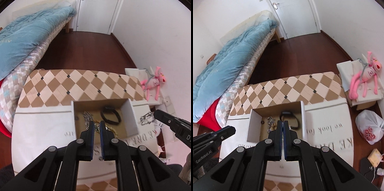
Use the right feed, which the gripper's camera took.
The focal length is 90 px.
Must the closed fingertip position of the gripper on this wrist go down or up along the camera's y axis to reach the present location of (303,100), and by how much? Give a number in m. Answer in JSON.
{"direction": "up", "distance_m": 0.026}

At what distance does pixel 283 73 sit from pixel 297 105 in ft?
3.204

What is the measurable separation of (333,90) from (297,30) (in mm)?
2135

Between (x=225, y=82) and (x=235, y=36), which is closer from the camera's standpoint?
(x=225, y=82)

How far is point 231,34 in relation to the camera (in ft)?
5.170

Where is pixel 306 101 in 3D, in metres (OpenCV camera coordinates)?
(0.067, 0.023, 0.336)

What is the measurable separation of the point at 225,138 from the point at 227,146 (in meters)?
0.303

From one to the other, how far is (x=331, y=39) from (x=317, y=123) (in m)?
1.758

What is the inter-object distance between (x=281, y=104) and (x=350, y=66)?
2.448ft

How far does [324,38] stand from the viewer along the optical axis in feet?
5.003

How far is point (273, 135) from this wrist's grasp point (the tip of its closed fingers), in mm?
39

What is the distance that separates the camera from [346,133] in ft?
0.738

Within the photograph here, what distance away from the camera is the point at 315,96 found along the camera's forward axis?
338mm

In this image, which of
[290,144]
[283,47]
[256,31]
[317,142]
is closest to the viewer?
[290,144]

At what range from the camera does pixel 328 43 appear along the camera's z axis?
1.369 meters

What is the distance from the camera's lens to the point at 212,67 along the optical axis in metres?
0.791

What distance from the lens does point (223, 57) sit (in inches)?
38.73

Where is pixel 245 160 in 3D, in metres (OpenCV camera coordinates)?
(-0.035, 0.055, 0.056)

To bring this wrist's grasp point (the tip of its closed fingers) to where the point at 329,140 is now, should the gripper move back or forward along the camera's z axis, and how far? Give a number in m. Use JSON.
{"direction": "forward", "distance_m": 0.105}

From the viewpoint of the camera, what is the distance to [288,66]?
4.137 ft

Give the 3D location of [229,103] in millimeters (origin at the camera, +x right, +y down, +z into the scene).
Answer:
(-375, 47, 489)

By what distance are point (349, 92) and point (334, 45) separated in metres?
1.207

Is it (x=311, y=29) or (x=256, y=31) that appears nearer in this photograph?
(x=256, y=31)

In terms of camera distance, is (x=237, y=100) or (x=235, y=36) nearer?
(x=237, y=100)

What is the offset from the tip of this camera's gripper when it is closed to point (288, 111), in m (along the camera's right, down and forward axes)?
(0.007, 0.010, 0.170)

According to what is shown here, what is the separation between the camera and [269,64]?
4.788 ft

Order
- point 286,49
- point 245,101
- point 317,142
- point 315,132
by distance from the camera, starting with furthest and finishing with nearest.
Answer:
point 286,49 → point 245,101 → point 315,132 → point 317,142
